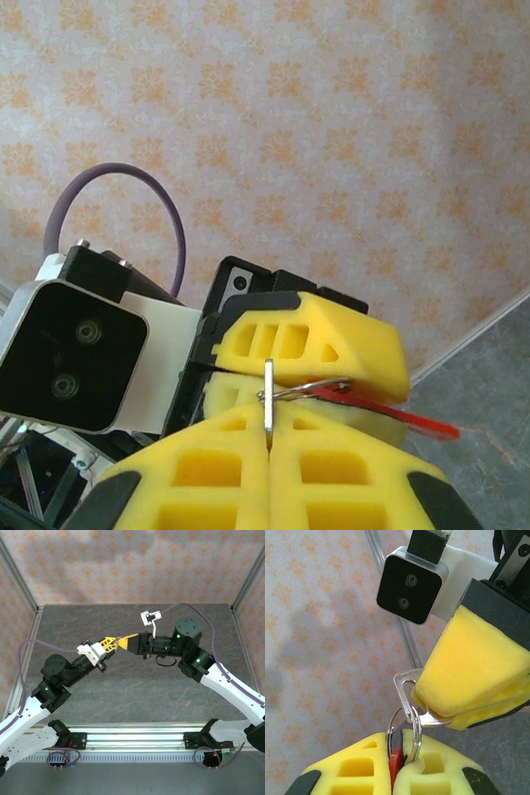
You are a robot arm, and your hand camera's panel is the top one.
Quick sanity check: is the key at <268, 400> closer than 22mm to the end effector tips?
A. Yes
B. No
A
